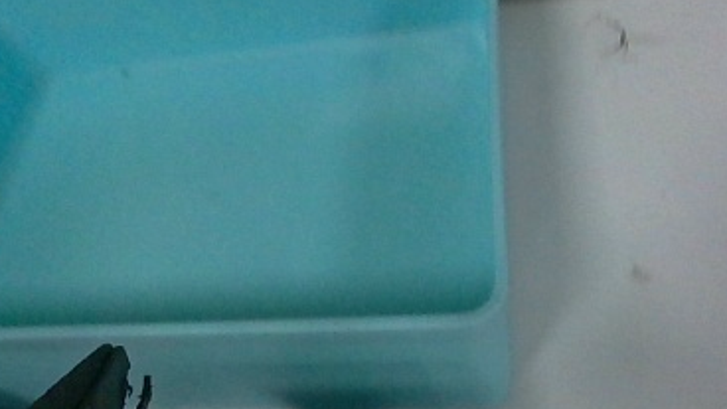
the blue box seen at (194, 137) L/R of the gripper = Left.
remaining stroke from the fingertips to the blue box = 32.6 centimeters.
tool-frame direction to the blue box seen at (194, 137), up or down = Down.
